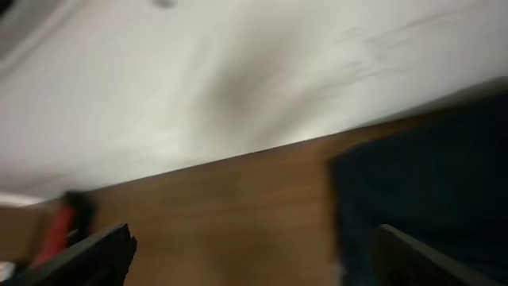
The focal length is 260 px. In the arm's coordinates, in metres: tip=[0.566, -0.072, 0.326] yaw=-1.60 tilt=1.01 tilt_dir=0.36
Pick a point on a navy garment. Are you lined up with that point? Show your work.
Navy garment: at (421, 179)
Where the gripper would land if lowered vertically: (377, 263)
Error right in the image: about 0.074 m
Error up in the image: about 0.083 m
Image right, in the arm's axes = (cos(yaw), sin(yaw)) = (cos(-1.60), sin(-1.60)) = (-0.029, -1.000)
Image up, in the arm's axes = (-sin(yaw), cos(yaw)) = (1.000, -0.029)
Move = error right * image right + error up * image up = 0.074 * (-0.029, -1.000) + 0.083 * (1.000, -0.029) = (0.081, -0.076) m
Goal = tip + move = (0.566, -0.072) + (0.081, -0.076) = (0.647, -0.148) m
Length of the move = sqrt(0.081^2 + (-0.076)^2) = 0.111 m
Lined up (within 0.02 m)? 0.111 >= 0.02, so no
